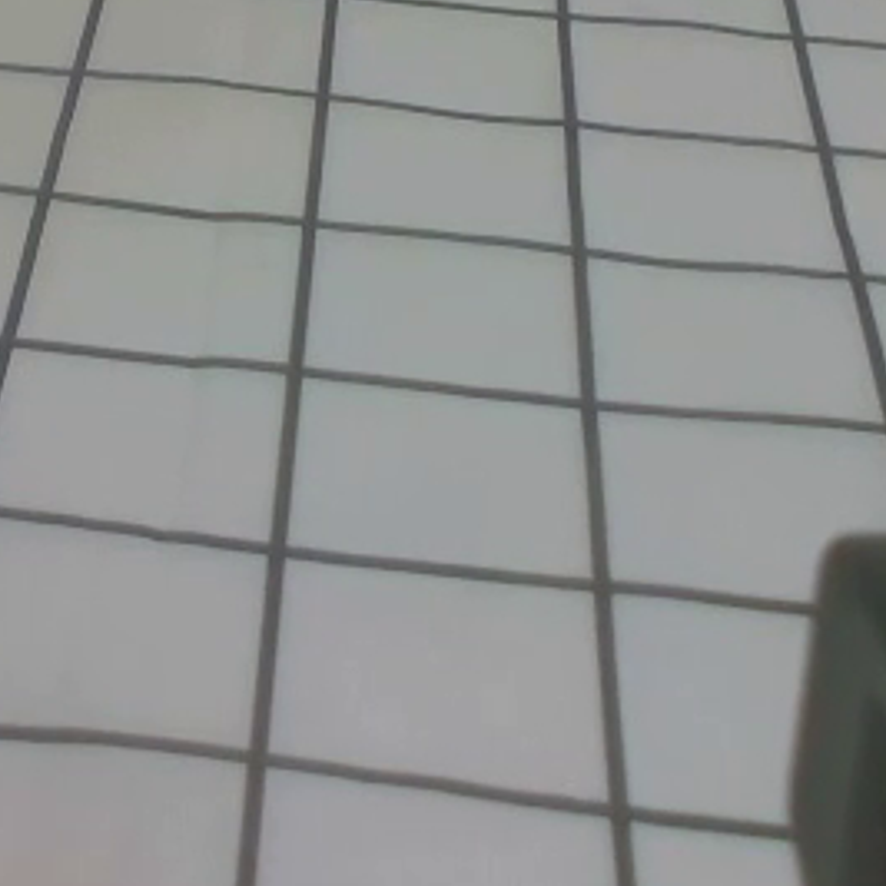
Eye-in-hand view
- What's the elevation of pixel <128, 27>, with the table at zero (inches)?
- 0.0 inches.
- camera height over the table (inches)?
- 8.7 inches.
